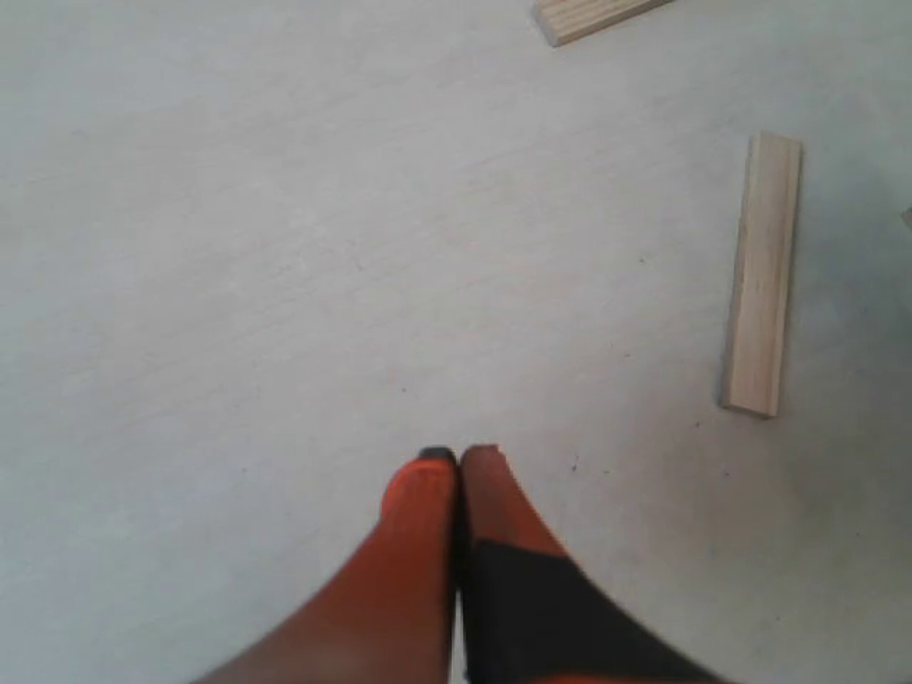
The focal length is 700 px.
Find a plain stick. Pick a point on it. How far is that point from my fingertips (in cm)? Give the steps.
Where the fingertips would meet: at (463, 497), depth: about 12.0 cm
Plain stick: at (758, 272), depth: about 24.5 cm
Ahead = object depth - fingertip depth = 24.5 - 12.0 = 12.5 cm
Right of the fingertips: about 10.4 cm
Down from the fingertips: about -4.5 cm
Straight-line distance = sqrt(ahead^2 + right^2 + down^2) = sqrt(12.5^2 + 10.4^2 + (-4.5)^2) = 16.9 cm
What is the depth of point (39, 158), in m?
0.23
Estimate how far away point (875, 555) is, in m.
0.23
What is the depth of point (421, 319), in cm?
23.1
